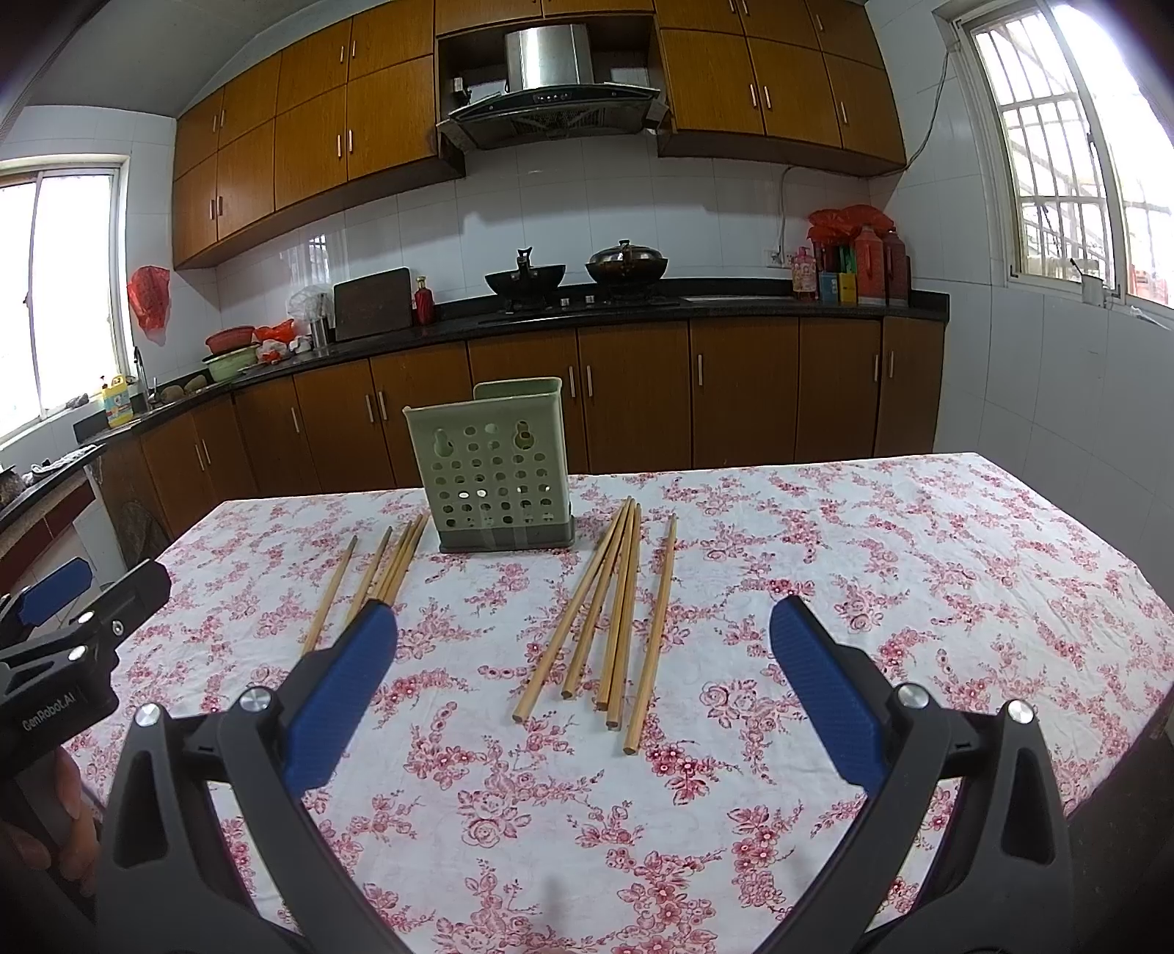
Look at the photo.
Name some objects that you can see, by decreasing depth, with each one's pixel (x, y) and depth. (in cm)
red bottle: [424, 303], 183.9 cm
red plastic bag: [285, 332], 183.4 cm
gas stove: [570, 302], 162.7 cm
red plastic bag: [857, 216], 152.4 cm
red bottle: [897, 267], 146.3 cm
red bottle: [868, 246], 141.2 cm
green plastic utensil holder: [492, 467], 37.4 cm
wooden chopstick: [573, 676], 25.8 cm
wooden chopstick: [523, 710], 23.8 cm
wooden chopstick: [613, 720], 22.8 cm
wooden chopstick: [632, 743], 21.2 cm

